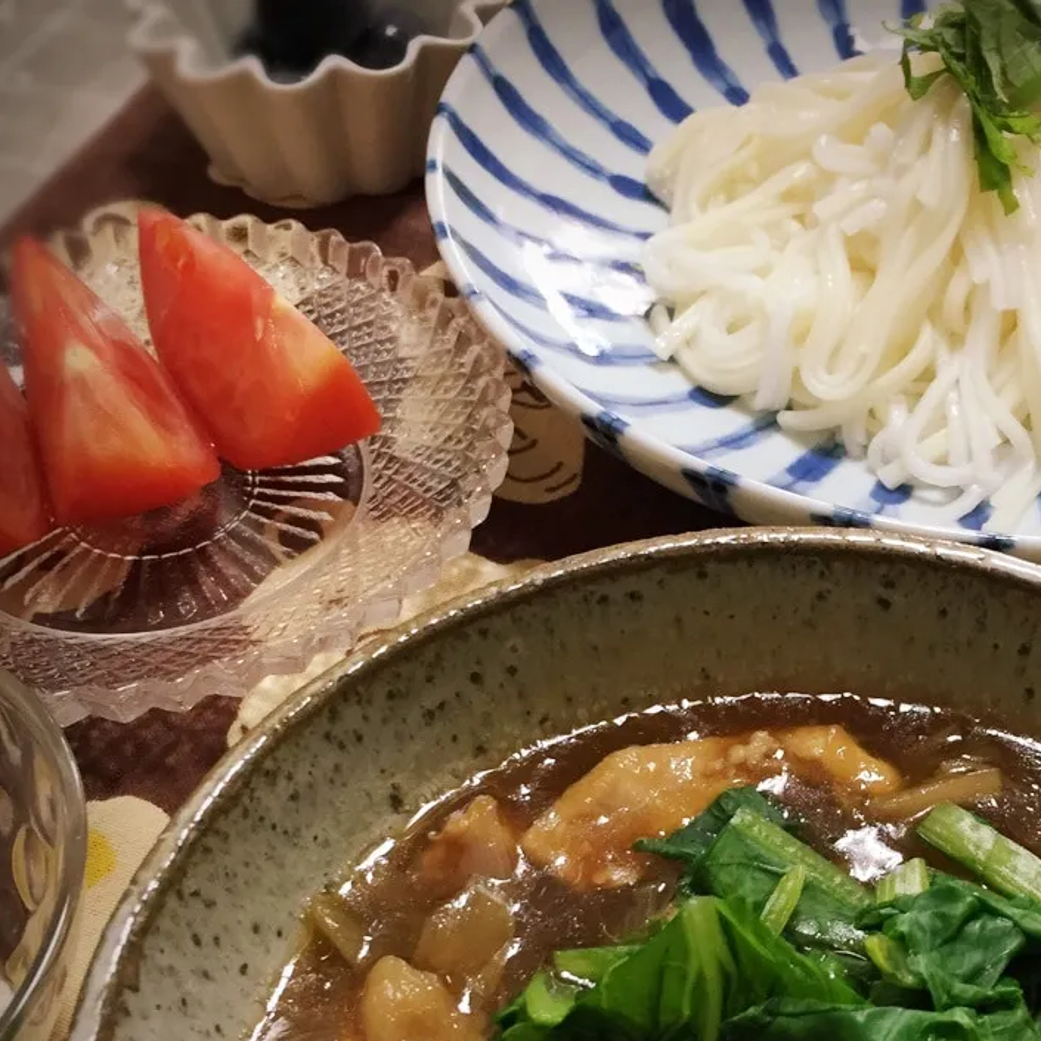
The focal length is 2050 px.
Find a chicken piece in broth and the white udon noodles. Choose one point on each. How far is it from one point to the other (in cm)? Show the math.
Chicken piece in broth: at (684, 795), depth: about 30.7 cm
White udon noodles: at (991, 296), depth: about 40.4 cm
Offset in the image plane: about 11.2 cm
Depth offset = 40.4 - 30.7 = 9.7 cm
Distance = sqrt(offset in the image plane^2 + depth offset^2) = sqrt(11.2^2 + 9.7^2) = 14.8 cm
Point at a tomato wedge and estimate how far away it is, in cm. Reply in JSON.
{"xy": [98, 402], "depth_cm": 36.8}
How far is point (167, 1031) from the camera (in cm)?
27.1
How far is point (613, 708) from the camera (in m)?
0.32
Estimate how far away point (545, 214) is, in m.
0.43
